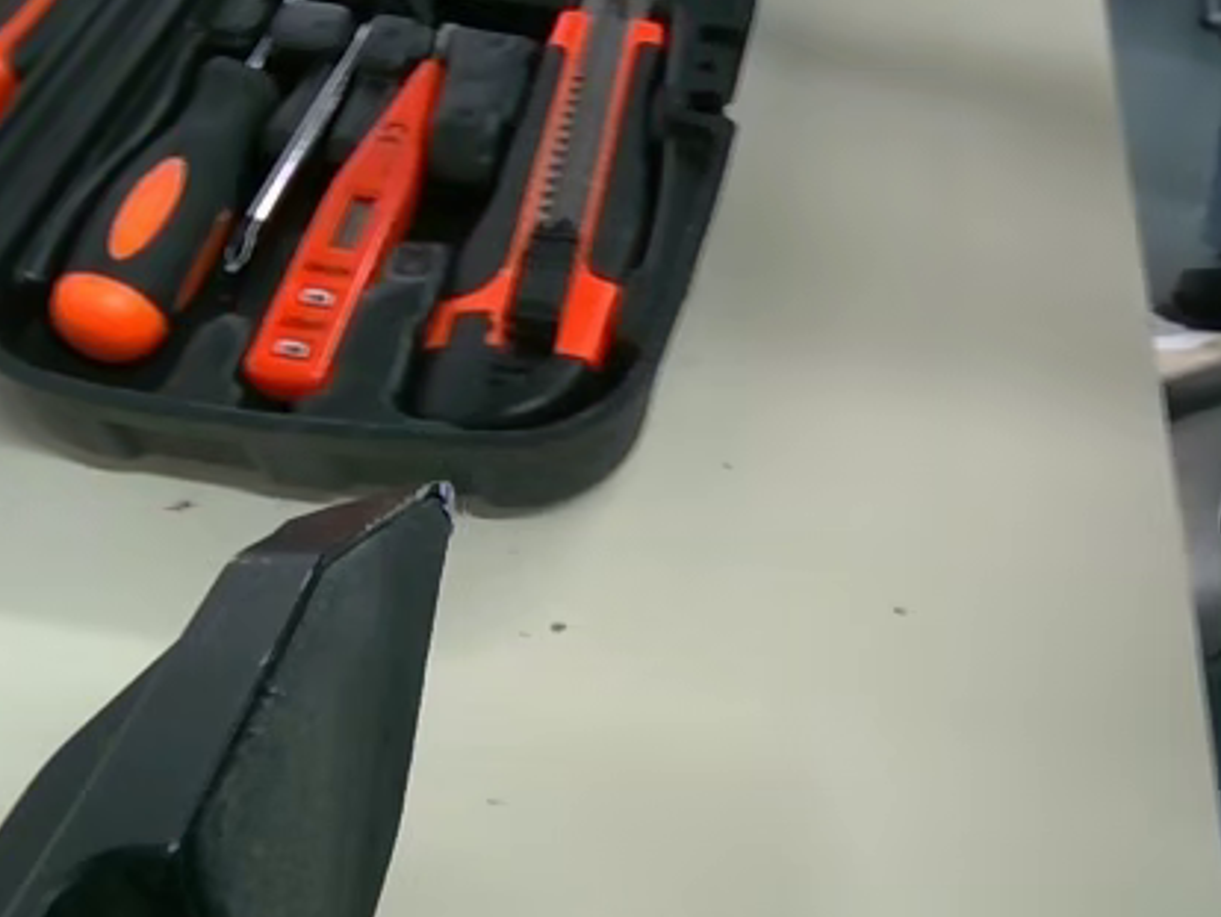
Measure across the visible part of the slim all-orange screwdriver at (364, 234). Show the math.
True size ≈ 1.9 cm
Opposite edges: (317, 211), (391, 247)
Size in pixels = √((391 − 317)² + (247 − 211)²) = 82 px
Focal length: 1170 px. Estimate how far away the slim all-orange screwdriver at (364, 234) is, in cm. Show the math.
Distance from the camera = focal length × true size ÷ size in pixels = 1170 × 1.9 ÷ 82 = 27.1 cm
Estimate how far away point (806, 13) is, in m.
0.342
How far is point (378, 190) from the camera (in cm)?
25.9
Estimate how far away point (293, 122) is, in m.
0.270
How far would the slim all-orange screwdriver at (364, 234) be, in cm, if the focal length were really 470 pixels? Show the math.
Distance from the camera = focal length × true size ÷ size in pixels = 470 × 1.9 ÷ 82 = 10.9 cm
